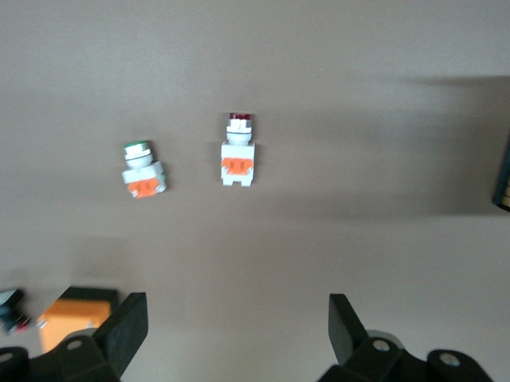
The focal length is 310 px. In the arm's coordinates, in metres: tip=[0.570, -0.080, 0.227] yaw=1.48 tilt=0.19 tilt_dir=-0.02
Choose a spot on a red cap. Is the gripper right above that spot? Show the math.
Red cap: pixel (234, 115)
Spot straight below the gripper: (246, 193)
Gap right in the image ≈ -0.010 m
Gap up in the image ≈ 0.097 m
Image right, in the arm's axes = (cos(yaw), sin(yaw)) = (cos(1.48), sin(1.48)) = (0.091, 0.996)
Image up, in the arm's axes = (-sin(yaw), cos(yaw)) = (-0.996, 0.091)
Move = gap right × image right + gap up × image up = -0.010 × (0.091, 0.996) + 0.097 × (-0.996, 0.091) = (-0.098, -0.001) m
Goal = tip + move = (0.570, -0.080) + (-0.098, -0.001) = (0.472, -0.081) m
Distance to move = √((-0.098)² + (-0.001)²) = 0.098 m
Lined up (within 0.02 m)? 0.098 ≥ 0.02, so no
